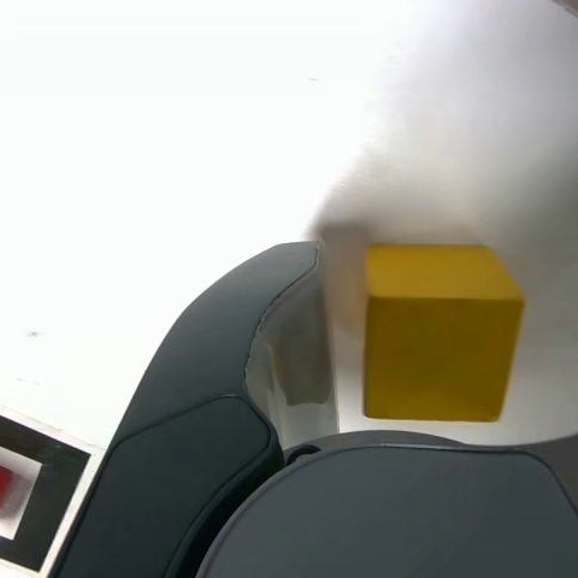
Prompt: Before I do anything, I need to know how wide the yellow cube is.
Response: 39 mm

Prompt: How far does the camera sit from the yellow cube?
Response: 120 mm

